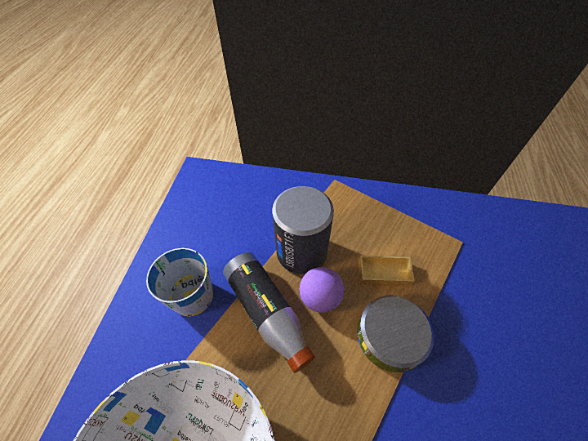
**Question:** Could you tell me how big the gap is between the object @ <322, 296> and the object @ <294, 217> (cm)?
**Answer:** 0.8

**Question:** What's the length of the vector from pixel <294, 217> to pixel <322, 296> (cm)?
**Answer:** 9.9

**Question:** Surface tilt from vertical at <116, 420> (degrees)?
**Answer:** 28

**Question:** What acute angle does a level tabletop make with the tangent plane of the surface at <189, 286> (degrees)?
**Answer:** 0

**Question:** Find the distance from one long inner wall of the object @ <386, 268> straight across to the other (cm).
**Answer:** 3.2

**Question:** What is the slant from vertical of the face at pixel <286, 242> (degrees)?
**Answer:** 0

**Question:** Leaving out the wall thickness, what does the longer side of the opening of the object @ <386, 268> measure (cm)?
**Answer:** 6.5

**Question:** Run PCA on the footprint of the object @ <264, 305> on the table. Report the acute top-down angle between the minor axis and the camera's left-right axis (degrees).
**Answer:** 34

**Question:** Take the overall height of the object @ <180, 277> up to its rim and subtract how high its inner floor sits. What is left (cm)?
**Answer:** 6.8

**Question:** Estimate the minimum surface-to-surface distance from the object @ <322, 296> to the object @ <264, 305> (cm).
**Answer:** 1.7

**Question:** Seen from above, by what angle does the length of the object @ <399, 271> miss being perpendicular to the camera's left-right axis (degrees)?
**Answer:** 87

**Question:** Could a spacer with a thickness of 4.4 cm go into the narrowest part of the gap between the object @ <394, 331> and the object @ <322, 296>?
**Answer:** No.

